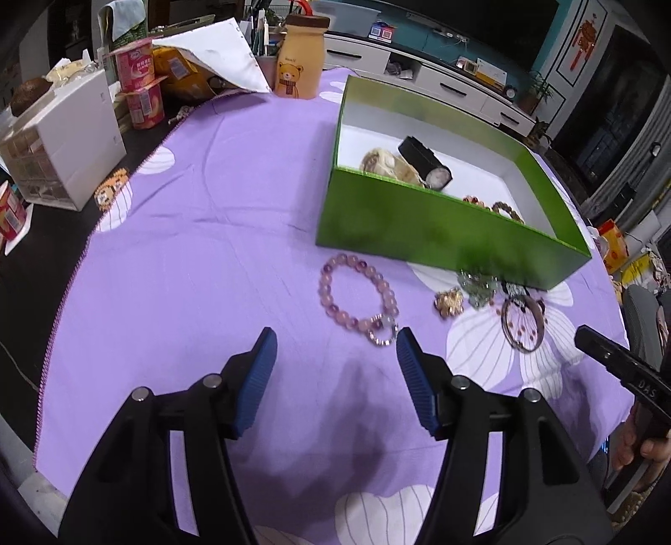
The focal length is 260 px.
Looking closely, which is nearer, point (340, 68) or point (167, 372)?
point (167, 372)

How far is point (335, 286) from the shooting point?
177 mm

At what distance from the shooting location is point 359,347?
0.158 metres

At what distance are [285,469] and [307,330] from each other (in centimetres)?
8.9

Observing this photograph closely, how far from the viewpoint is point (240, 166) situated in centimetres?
22.3

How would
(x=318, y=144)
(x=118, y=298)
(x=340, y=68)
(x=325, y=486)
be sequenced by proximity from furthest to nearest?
(x=340, y=68) → (x=318, y=144) → (x=118, y=298) → (x=325, y=486)

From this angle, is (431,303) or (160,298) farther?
(431,303)

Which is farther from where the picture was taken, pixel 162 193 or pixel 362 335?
pixel 162 193

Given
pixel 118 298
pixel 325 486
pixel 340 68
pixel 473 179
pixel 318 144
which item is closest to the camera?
pixel 325 486

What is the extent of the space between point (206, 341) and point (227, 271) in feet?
0.166

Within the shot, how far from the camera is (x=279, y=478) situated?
0.346 ft

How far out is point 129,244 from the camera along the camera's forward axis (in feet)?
0.516

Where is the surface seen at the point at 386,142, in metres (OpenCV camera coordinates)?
(0.065, -0.154, 0.294)

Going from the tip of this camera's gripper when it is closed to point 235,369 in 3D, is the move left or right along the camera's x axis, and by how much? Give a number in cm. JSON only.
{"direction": "left", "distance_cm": 3.6}

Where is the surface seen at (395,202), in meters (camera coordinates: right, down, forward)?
(0.036, -0.038, 0.149)

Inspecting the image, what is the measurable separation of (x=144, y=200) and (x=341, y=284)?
0.622 ft

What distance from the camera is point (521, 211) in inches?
11.29

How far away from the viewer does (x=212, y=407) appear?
6.3cm

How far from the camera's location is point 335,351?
0.506 ft

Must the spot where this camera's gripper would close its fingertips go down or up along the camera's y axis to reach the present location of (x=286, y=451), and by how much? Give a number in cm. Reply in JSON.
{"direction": "down", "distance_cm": 7.0}

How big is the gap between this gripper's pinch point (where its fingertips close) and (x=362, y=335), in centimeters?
3.9

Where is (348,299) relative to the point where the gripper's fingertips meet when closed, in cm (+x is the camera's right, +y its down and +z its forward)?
(0.9, -1.2, 4.4)

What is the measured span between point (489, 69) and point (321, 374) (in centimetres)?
247.7

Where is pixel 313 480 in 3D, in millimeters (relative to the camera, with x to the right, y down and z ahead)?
(-12, 122, 109)

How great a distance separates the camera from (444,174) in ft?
0.792

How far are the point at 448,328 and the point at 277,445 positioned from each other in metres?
0.144
